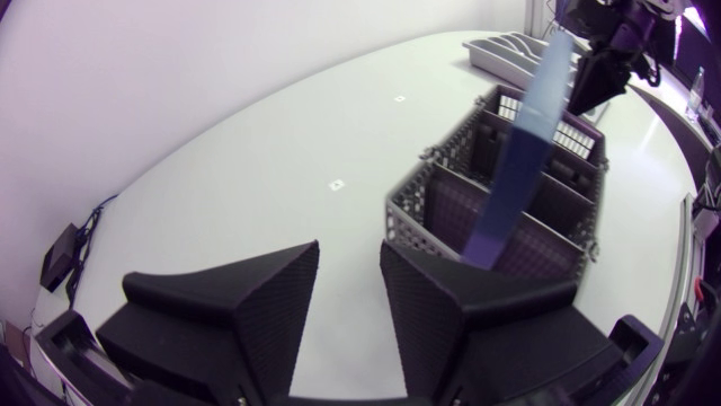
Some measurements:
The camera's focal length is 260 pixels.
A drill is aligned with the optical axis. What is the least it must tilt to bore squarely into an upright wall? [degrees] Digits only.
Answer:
52
